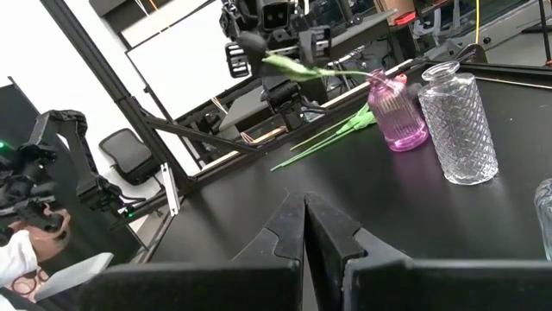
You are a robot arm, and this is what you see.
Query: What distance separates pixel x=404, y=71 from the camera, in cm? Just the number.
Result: 76.1
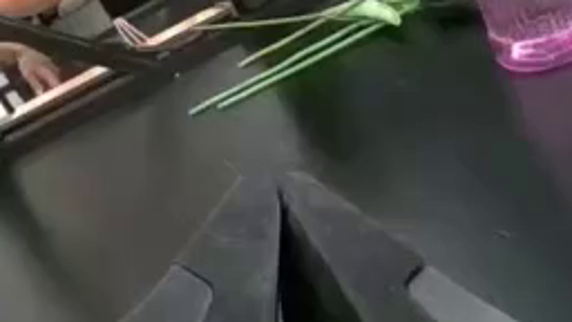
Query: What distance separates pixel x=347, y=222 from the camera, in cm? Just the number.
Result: 8.9
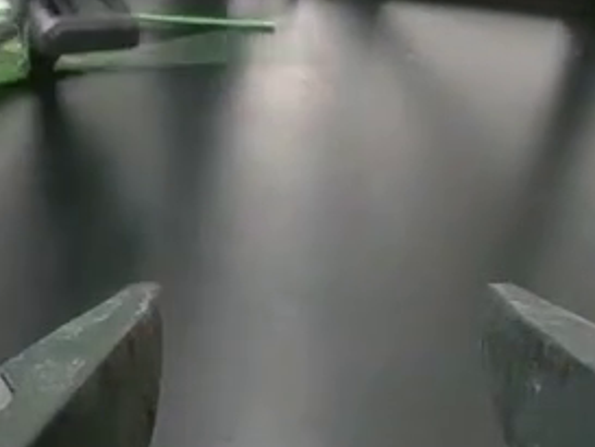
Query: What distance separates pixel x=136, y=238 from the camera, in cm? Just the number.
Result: 38.2
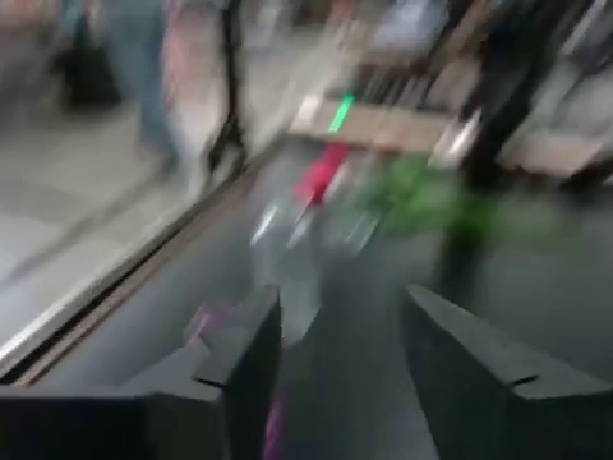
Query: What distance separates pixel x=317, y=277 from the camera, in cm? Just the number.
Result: 43.9
